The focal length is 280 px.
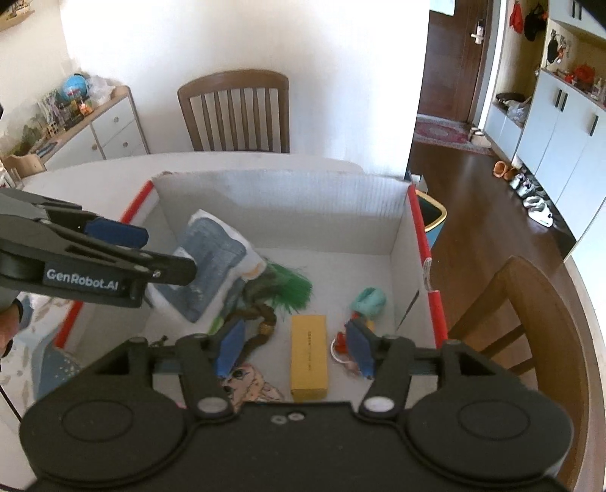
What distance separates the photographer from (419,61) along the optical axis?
0.812m

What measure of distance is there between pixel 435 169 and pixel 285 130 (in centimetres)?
130.3

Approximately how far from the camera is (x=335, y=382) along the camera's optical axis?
0.774 ft

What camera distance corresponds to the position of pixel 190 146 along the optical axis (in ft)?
4.060

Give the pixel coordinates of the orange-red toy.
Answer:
[342, 339]

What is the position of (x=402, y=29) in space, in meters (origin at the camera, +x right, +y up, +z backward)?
(0.389, 0.839, -0.722)

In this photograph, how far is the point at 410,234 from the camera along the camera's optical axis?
0.234 meters

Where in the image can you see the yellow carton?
(308, 356)

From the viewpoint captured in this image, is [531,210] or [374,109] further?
[531,210]

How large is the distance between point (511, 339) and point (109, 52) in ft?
5.473

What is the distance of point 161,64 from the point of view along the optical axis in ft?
2.951

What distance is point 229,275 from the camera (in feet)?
0.756

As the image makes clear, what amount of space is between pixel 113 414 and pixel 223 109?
1200 millimetres

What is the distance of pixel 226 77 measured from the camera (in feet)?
2.939

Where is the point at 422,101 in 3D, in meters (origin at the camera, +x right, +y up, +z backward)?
(1.230, 1.540, -2.257)

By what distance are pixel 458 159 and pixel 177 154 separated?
217.0 centimetres

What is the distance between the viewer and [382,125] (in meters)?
1.065

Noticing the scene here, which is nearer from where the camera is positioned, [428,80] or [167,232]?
[167,232]

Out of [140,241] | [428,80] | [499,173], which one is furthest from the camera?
[428,80]
